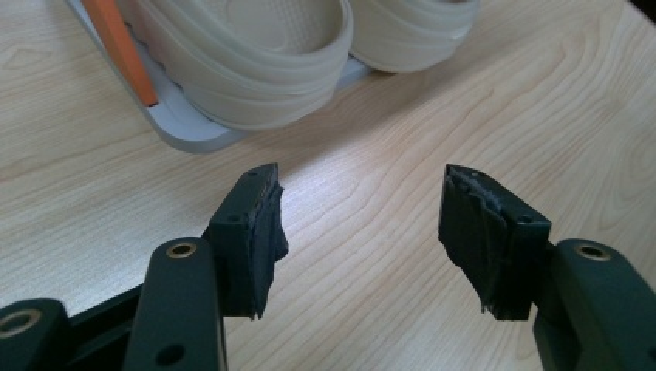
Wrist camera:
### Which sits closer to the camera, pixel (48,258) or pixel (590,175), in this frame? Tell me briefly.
Between pixel (48,258) and pixel (590,175), the lens is nearest to pixel (48,258).

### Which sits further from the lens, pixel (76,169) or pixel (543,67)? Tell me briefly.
Looking at pixel (543,67) and pixel (76,169), the one further back is pixel (543,67).

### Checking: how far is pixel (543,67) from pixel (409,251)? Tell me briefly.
Taking depth into account, pixel (543,67) and pixel (409,251) are 0.244 m apart.

